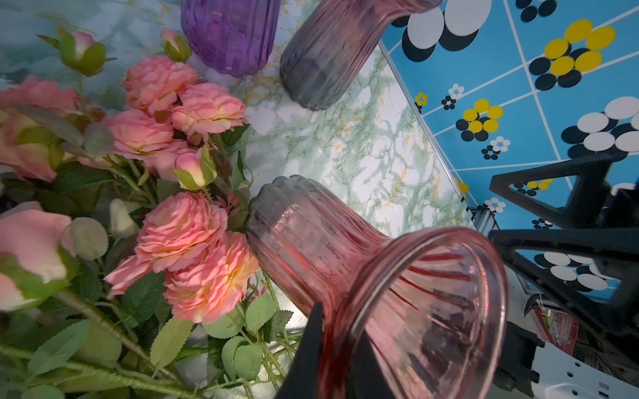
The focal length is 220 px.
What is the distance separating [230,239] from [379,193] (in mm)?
291

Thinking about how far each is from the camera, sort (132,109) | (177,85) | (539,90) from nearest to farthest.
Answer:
(132,109) < (177,85) < (539,90)

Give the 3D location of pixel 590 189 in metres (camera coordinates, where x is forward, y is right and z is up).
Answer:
(0.176, 0.205, -0.002)

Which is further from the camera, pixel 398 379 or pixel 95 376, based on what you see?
pixel 95 376

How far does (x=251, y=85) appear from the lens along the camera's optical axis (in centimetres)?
32.6

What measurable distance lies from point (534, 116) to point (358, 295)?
559mm

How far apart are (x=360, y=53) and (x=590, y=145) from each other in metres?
0.47

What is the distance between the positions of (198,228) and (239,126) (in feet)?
0.39

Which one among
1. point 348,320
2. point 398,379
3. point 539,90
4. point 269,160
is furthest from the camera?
point 539,90

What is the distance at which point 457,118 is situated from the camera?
1.749 feet

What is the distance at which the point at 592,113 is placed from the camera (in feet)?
1.25

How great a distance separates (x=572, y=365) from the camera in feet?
1.02

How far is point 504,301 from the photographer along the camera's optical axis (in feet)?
0.37

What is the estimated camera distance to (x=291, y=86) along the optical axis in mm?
323

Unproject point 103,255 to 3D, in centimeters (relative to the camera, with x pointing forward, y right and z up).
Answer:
(18.8, -19.2, -5.4)

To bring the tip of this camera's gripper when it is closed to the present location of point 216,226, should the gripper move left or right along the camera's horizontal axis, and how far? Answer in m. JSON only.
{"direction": "left", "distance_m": 0.102}

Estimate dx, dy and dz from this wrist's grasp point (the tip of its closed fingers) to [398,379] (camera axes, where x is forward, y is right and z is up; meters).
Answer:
(0.016, 0.034, -0.039)

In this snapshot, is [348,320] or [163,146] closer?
[348,320]

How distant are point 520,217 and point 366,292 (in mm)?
693

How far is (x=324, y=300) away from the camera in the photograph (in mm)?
95

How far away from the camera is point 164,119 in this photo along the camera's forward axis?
225 millimetres

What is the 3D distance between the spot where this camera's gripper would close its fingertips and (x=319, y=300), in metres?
0.009

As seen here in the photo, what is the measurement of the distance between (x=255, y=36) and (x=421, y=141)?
0.39 m

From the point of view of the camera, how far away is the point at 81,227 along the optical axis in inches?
6.73

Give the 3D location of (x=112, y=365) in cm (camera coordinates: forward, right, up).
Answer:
(17.5, -17.0, -13.0)

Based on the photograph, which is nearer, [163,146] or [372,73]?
[163,146]

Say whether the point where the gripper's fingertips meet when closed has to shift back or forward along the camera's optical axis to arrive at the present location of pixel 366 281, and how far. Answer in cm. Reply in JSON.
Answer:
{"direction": "back", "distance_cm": 2.1}
